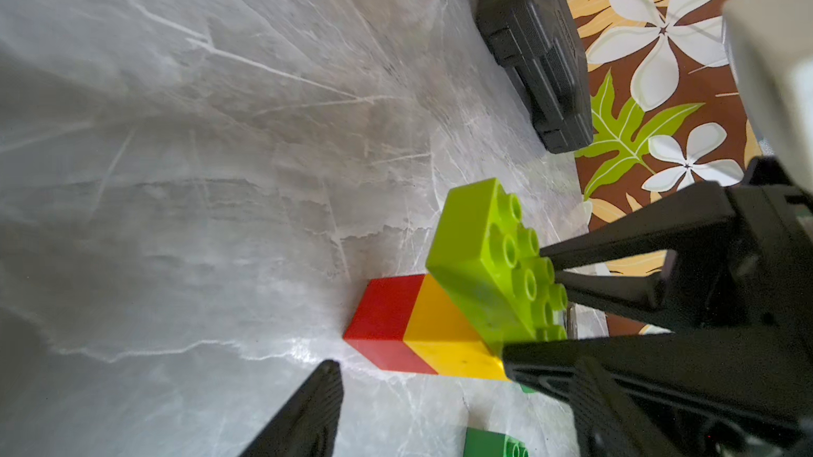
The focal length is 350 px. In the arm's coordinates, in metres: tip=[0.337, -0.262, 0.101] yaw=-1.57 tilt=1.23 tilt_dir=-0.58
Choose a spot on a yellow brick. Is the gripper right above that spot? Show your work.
Yellow brick: pixel (440, 336)
Going straight down, the gripper lands at: (270, 374)
Offset right in the picture ≈ 0.031 m
Offset up in the picture ≈ 0.012 m
Picture right, in the arm's axes = (cos(yaw), sin(yaw)) = (cos(-1.57), sin(-1.57)) = (0.001, -1.000)
Picture up, in the arm's axes = (-sin(yaw), cos(yaw)) = (1.000, 0.001)
Move = offset right × picture right + offset up × picture up = 0.031 × (0.001, -1.000) + 0.012 × (1.000, 0.001) = (0.012, -0.031) m
Target = tip + move = (0.337, -0.262) + (0.012, -0.031) = (0.349, -0.293) m
Distance to move = √(0.012² + (-0.031)²) = 0.033 m
Lined up (within 0.02 m)? 0.033 ≥ 0.02, so no
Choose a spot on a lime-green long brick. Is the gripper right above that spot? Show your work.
Lime-green long brick: pixel (488, 266)
Going straight down, the gripper lands at: (270, 374)
Offset right in the picture ≈ -0.003 m
Offset up in the picture ≈ 0.027 m
Picture right, in the arm's axes = (cos(yaw), sin(yaw)) = (cos(-1.57), sin(-1.57)) = (0.001, -1.000)
Picture up, in the arm's axes = (-sin(yaw), cos(yaw)) = (1.000, 0.001)
Move = offset right × picture right + offset up × picture up = -0.003 × (0.001, -1.000) + 0.027 × (1.000, 0.001) = (0.027, 0.003) m
Target = tip + move = (0.337, -0.262) + (0.027, 0.003) = (0.364, -0.259) m
Distance to move = √(0.027² + 0.003²) = 0.027 m
Lined up (within 0.02 m)? 0.027 ≥ 0.02, so no
